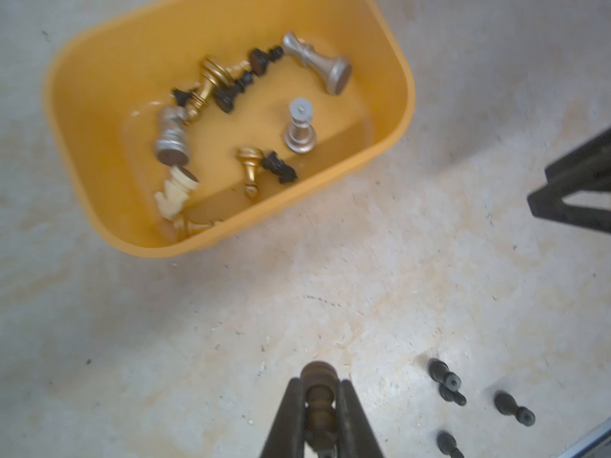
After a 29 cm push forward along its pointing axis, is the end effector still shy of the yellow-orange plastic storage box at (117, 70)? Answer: Nope
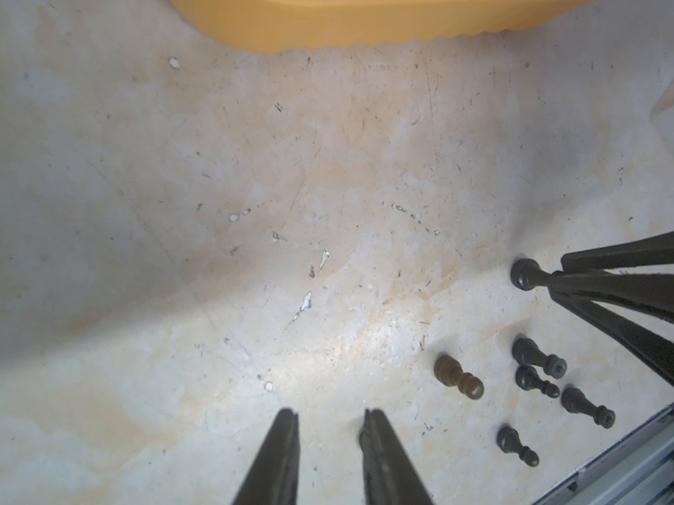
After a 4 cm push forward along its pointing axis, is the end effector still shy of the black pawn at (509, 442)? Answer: Yep
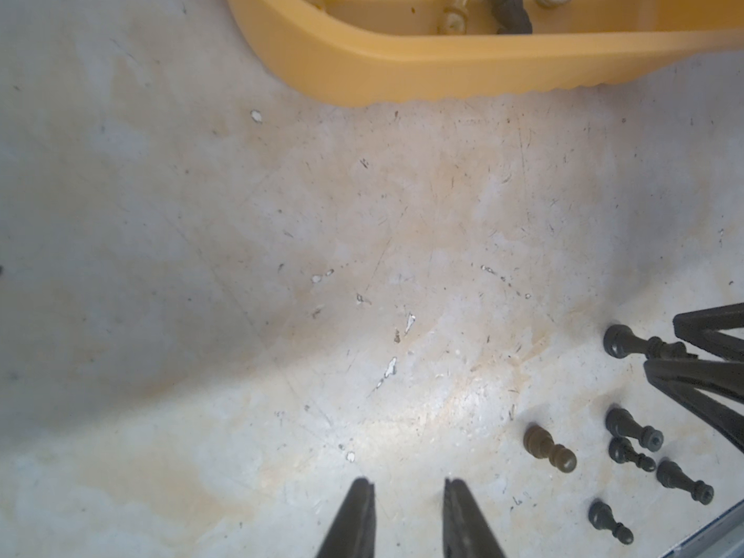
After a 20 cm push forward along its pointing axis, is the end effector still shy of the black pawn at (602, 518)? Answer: Nope
